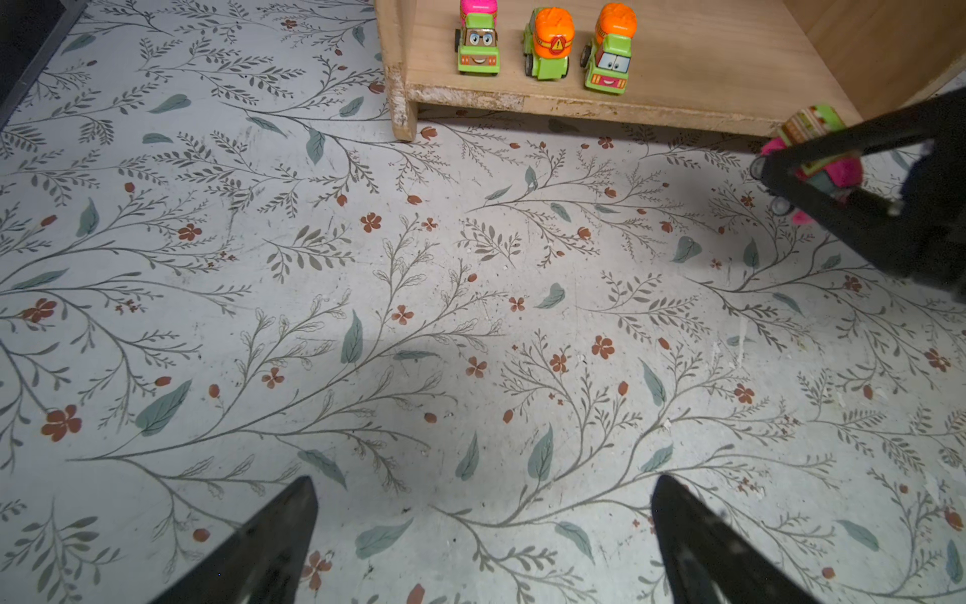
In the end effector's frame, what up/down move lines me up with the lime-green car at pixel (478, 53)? 126 mm up
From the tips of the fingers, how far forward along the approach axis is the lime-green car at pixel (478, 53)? ~218 mm
